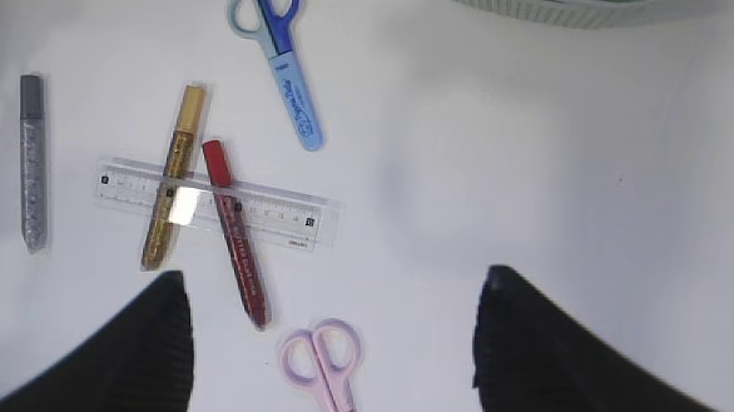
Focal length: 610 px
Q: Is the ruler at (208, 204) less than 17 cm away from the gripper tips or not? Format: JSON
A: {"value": false}
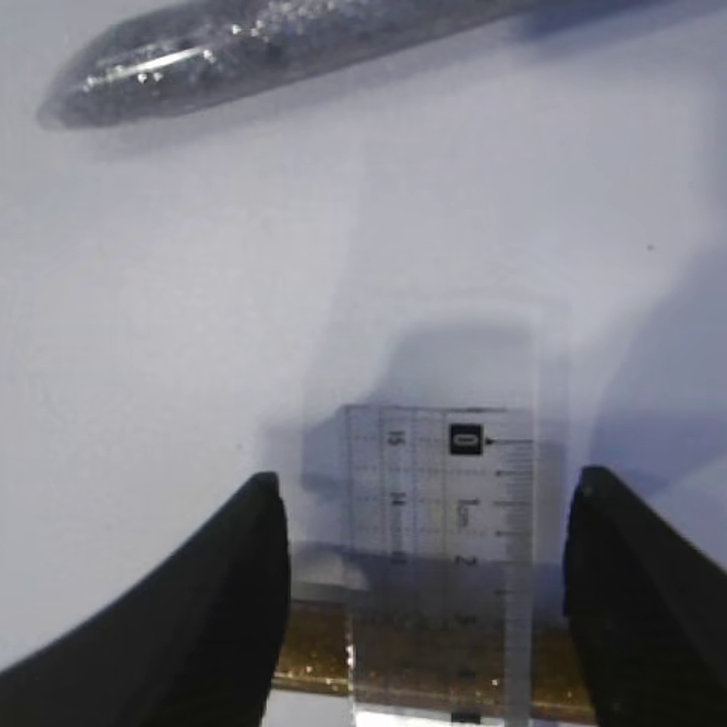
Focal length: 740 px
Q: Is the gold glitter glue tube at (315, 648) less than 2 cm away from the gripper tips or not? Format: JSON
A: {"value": false}
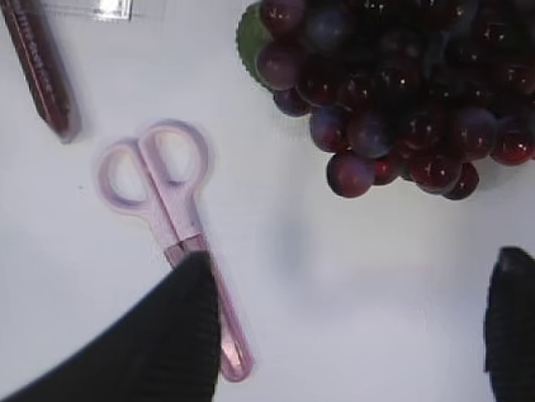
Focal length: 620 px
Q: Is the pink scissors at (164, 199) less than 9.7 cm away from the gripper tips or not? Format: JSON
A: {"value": false}
